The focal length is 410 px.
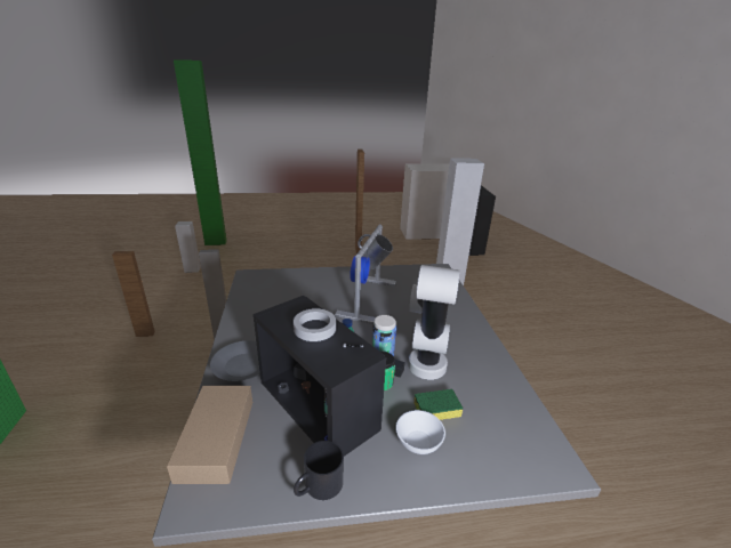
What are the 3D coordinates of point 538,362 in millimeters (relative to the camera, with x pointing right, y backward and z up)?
(1059, -2492, -542)

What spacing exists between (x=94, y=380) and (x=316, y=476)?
1975 mm

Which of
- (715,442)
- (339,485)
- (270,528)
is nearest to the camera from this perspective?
(270,528)

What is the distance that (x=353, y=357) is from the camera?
92.2 cm

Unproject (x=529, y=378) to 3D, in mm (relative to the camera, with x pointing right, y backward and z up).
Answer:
(952, -2365, -607)

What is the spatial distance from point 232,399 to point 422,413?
485 millimetres

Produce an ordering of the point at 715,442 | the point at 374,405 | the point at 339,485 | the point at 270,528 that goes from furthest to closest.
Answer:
the point at 715,442 → the point at 374,405 → the point at 339,485 → the point at 270,528

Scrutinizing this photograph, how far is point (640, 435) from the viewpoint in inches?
79.86

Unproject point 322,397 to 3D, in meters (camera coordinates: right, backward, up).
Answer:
(-0.117, -1.108, -0.337)

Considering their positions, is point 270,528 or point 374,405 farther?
point 374,405

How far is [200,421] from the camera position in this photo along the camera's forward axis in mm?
970

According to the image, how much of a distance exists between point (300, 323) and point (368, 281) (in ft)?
2.357

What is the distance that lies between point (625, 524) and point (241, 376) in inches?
64.37

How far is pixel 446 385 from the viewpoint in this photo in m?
1.191

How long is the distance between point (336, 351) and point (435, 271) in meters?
0.314

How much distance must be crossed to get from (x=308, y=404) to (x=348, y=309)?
1.625 feet

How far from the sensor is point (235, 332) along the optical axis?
1.377 m

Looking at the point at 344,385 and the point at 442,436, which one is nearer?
the point at 344,385

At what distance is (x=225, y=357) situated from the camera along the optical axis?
125.1 centimetres

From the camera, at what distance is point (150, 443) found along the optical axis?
189.3cm

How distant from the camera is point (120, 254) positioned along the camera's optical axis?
7.560 ft

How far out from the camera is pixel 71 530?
5.069 ft

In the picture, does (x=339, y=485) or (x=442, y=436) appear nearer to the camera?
(x=339, y=485)
